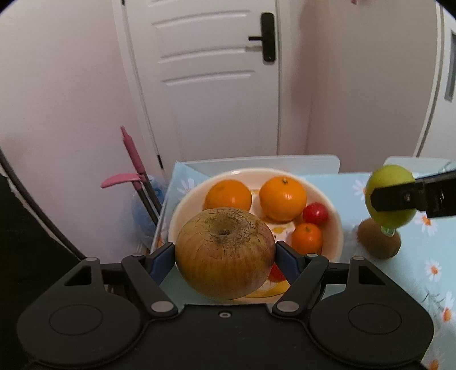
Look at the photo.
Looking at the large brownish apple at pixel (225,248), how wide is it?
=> about 0.065 meters
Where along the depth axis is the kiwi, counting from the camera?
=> about 0.199 meters
